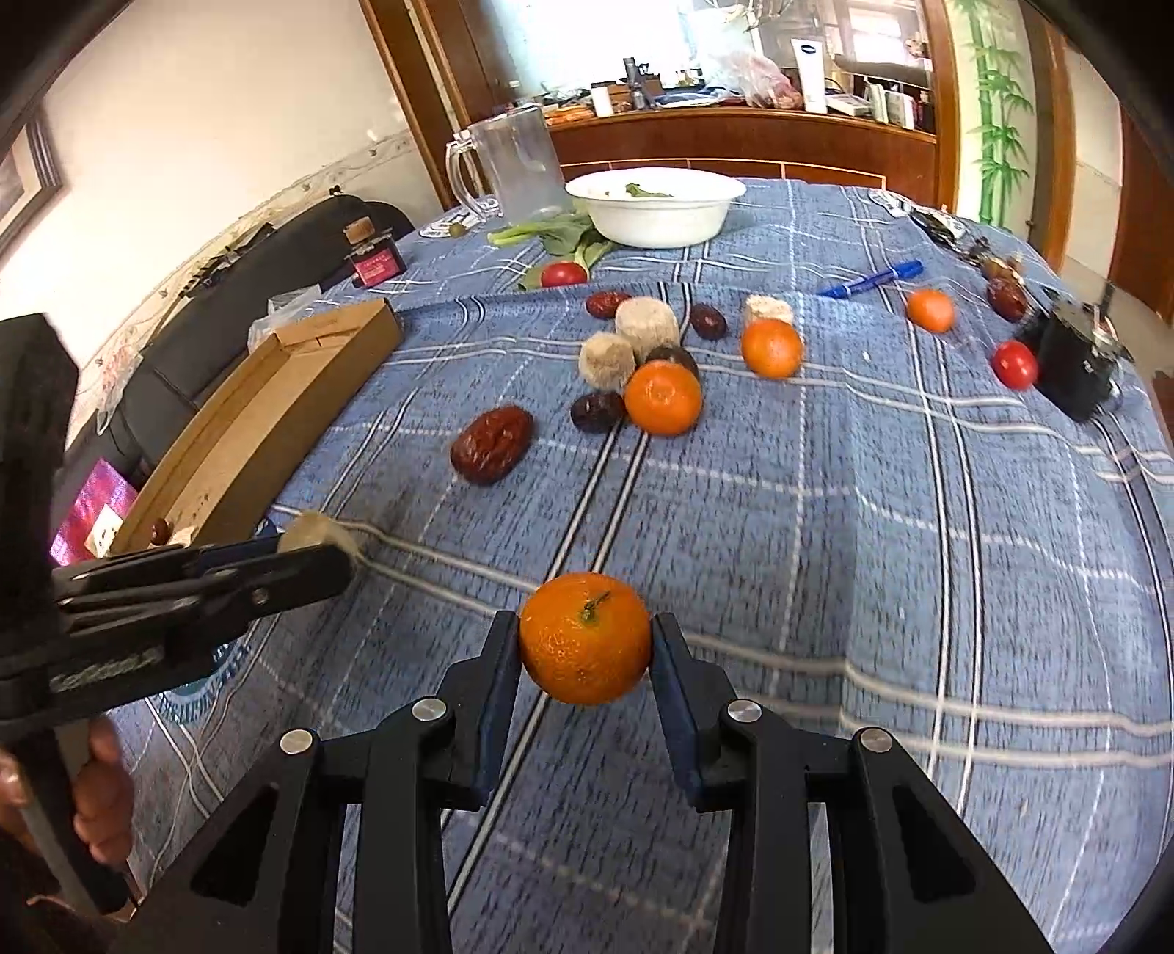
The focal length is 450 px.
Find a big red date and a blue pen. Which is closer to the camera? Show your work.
Big red date: at (495, 442), depth: about 19.9 cm
Blue pen: at (907, 269), depth: about 24.1 cm
Comparison: 19.9 < 24.1
Closer: big red date
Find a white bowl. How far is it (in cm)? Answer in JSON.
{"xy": [682, 220], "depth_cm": 28.8}
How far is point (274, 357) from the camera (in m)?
0.391
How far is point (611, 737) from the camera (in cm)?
12.8
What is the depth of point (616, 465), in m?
0.197
